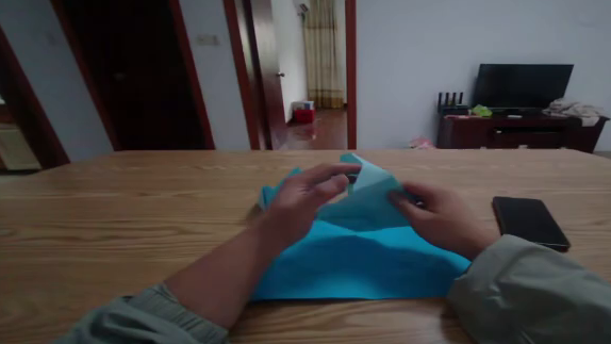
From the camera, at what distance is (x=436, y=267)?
34.3 cm

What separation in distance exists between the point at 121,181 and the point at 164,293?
534 millimetres

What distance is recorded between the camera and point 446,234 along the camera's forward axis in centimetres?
30.6

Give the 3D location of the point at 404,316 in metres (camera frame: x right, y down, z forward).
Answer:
(0.091, 0.179, 0.287)

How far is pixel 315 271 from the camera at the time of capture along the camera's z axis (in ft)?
1.200

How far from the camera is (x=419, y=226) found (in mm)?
320

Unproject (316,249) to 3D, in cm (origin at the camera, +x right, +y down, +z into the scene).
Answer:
(1.5, 12.8, 40.8)

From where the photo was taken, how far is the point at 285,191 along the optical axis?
0.320 meters

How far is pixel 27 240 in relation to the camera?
0.503m

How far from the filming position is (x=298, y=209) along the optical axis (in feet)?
0.962

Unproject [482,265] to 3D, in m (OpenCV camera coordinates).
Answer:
(0.153, 0.107, 0.260)

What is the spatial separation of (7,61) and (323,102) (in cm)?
425.3

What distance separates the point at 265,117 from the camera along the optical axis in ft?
9.377

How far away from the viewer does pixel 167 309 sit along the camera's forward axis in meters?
0.249
